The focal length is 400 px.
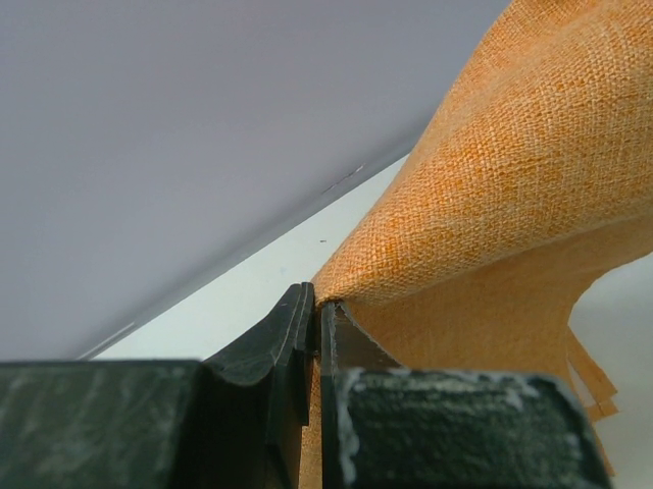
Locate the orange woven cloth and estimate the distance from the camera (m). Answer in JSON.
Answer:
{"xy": [510, 172], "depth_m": 0.118}

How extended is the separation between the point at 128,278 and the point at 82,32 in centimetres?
36.4

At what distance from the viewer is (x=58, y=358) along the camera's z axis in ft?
2.268

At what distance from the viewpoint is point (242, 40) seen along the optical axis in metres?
0.534

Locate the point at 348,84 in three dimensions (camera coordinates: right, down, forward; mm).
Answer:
(37, -261, 647)

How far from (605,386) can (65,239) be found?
695 millimetres

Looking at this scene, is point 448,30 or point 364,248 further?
point 448,30

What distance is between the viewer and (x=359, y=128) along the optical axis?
709 millimetres

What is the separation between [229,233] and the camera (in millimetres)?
707

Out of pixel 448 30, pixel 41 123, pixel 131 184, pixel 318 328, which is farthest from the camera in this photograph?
pixel 448 30

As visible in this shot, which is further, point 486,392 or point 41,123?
point 41,123

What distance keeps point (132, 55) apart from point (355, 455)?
56.9 cm

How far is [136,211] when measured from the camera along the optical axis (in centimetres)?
60.4

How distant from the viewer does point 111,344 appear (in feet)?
2.269

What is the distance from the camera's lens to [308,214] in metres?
0.733

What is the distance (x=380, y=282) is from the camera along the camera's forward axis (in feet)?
0.402

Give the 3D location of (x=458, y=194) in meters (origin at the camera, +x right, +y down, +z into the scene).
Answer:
(0.040, -0.016, 0.121)

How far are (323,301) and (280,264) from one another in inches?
21.88
